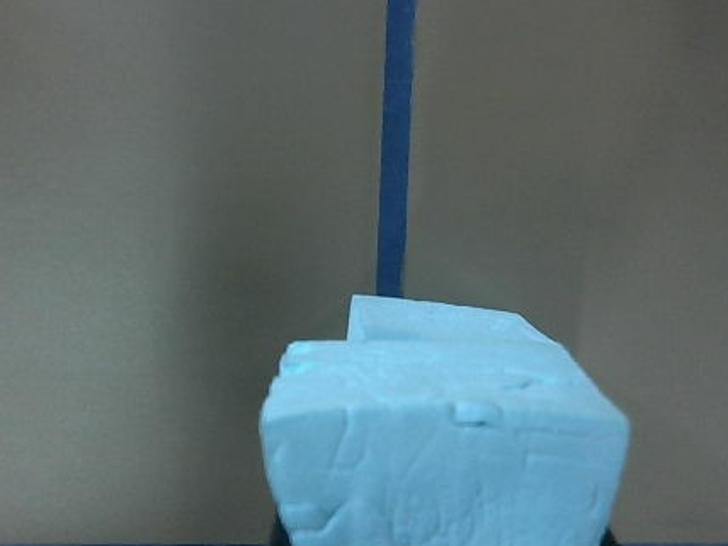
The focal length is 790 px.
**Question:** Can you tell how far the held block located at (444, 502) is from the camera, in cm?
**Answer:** 13.3 cm, roughly.

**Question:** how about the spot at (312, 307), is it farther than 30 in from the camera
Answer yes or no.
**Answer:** no

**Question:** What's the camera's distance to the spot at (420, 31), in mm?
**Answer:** 268 mm.

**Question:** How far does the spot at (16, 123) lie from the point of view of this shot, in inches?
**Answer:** It's 10.6 in away.

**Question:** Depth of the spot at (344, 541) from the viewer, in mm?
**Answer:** The camera is 134 mm from the spot at (344, 541).

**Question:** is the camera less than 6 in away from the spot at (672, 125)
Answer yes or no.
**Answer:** no

